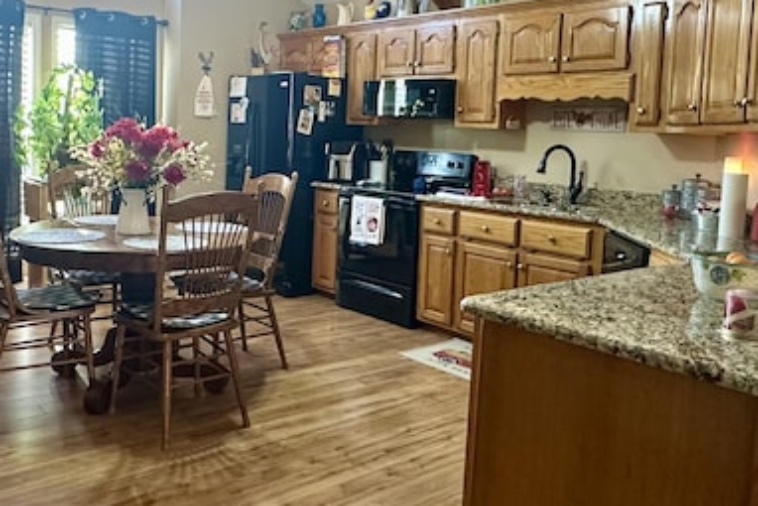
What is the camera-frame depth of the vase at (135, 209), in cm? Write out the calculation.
Edges: (133, 188), (133, 236)
True size parallel to the image plane ≈ 22.7 cm
Size in pixels = 236 - 188 = 48 px
Focal length ≈ 700 px
Depth = focal length * true size / size in pixels = 700 * 22.7 / 48 = 331.0 cm
